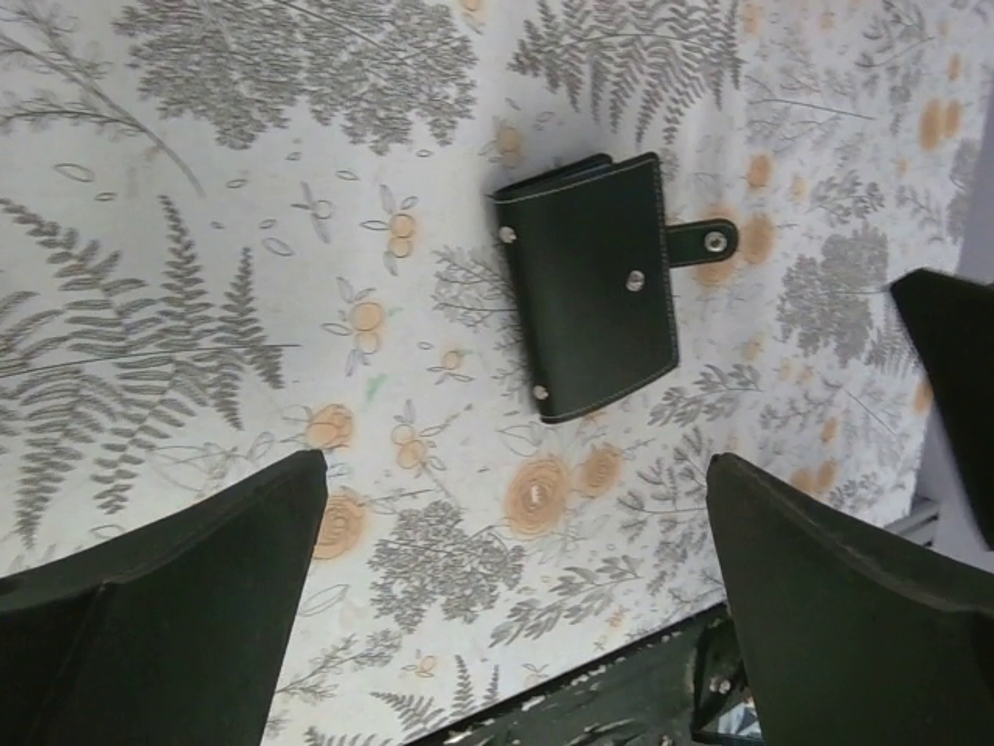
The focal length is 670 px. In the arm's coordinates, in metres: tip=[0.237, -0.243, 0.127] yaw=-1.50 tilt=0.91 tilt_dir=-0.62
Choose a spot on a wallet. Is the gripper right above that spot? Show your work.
Wallet: pixel (594, 249)
Spot straight below the gripper: (306, 373)
Gap right in the image ≈ 0.117 m
Gap up in the image ≈ 0.043 m
Image right, in the arm's axes = (cos(yaw), sin(yaw)) = (cos(-1.50), sin(-1.50)) = (0.071, -0.997)
Image up, in the arm's axes = (-sin(yaw), cos(yaw)) = (0.997, 0.071)
Move = gap right × image right + gap up × image up = 0.117 × (0.071, -0.997) + 0.043 × (0.997, 0.071) = (0.051, -0.114) m
Target = tip + move = (0.237, -0.243) + (0.051, -0.114) = (0.288, -0.357) m
Distance to move = √(0.051² + (-0.114)²) = 0.125 m
Lined up (within 0.02 m)? 0.125 ≥ 0.02, so no
